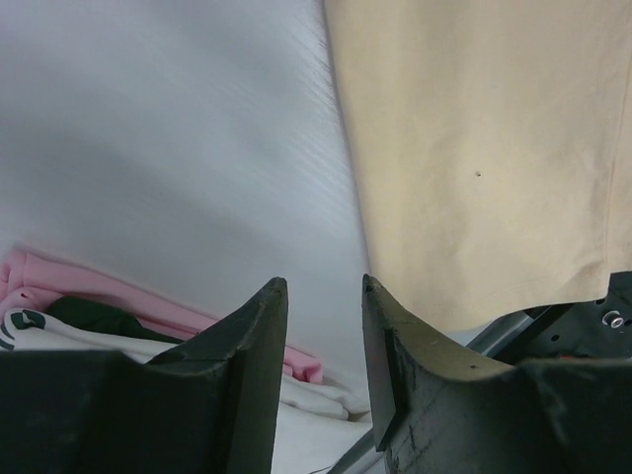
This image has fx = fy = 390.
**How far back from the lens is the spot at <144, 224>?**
The camera is 203mm from the spot at <144, 224>.

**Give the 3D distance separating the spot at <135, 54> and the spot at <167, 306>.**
About 135mm.

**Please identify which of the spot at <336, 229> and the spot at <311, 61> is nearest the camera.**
The spot at <311, 61> is closer.

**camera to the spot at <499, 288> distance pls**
263mm, roughly.

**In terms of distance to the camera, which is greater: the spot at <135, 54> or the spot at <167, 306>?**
That's the spot at <167, 306>.

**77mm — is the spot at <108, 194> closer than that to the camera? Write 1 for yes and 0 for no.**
0

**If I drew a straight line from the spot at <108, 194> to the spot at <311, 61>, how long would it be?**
Around 119mm.

